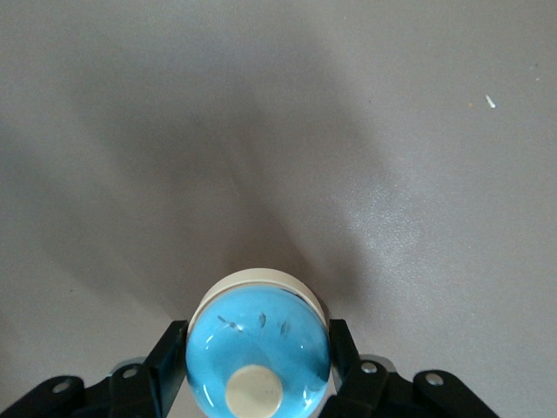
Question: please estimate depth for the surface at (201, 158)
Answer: 6.1 inches

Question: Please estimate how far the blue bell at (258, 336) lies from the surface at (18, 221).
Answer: 5.4 inches

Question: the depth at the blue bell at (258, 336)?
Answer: 4.7 inches

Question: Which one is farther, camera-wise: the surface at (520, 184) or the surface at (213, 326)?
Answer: the surface at (520, 184)

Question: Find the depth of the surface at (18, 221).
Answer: 6.5 inches

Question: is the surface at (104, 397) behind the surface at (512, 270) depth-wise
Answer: no

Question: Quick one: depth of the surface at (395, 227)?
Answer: 6.1 inches

